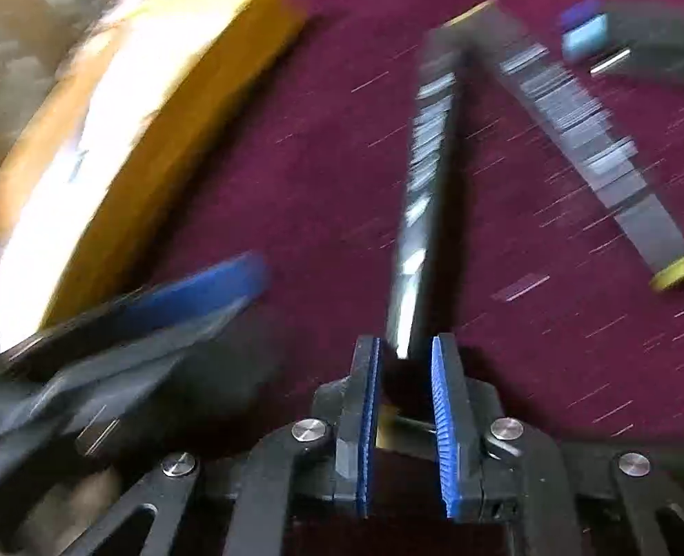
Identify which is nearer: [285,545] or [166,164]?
[285,545]

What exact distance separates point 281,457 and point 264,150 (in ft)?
0.530

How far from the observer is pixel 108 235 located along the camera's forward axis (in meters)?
0.195

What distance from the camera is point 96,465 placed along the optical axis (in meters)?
0.075

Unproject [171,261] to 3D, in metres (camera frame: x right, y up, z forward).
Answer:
(-0.087, 0.007, 0.204)

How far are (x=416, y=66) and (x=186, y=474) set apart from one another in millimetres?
184

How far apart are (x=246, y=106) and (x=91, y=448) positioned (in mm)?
201

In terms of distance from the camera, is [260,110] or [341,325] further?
[260,110]

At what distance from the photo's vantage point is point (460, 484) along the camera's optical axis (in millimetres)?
69

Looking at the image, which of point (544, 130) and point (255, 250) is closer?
point (544, 130)

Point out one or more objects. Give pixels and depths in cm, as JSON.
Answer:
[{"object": "black marker", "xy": [431, 161], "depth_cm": 14.6}]

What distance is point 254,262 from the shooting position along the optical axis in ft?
0.584

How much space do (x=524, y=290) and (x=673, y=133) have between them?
3.32 inches

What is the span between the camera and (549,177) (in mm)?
132

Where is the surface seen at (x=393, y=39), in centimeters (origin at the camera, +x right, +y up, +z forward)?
(2.4, 12.2, 19.2)

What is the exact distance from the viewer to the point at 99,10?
2.296 metres

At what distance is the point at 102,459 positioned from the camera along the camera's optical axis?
7.6 cm

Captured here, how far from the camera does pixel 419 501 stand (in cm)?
11.6
